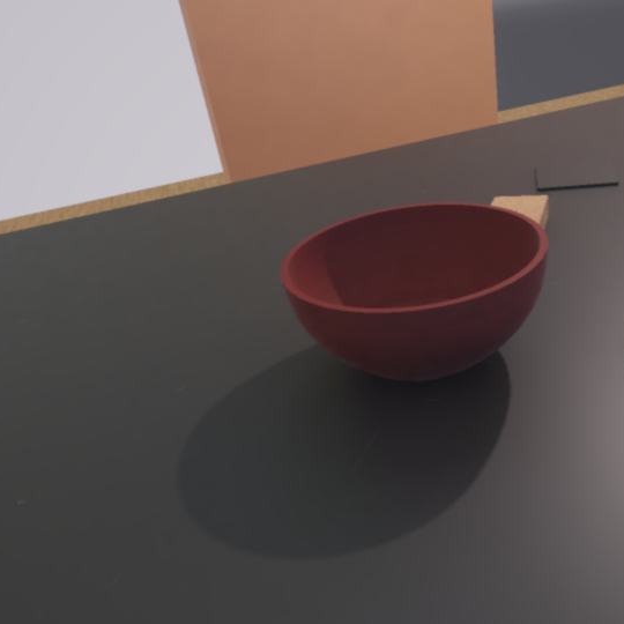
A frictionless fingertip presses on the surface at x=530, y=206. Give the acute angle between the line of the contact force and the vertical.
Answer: Around 0 deg.
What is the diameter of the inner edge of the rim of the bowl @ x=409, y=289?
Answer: Around 97 millimeters.
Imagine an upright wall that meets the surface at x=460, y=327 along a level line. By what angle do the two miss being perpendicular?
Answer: Around 81 deg.
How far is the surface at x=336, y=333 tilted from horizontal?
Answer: Around 80 deg.
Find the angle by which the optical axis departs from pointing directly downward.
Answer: Around 63 deg.
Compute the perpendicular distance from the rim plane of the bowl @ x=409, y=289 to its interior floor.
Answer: Around 38 millimeters.
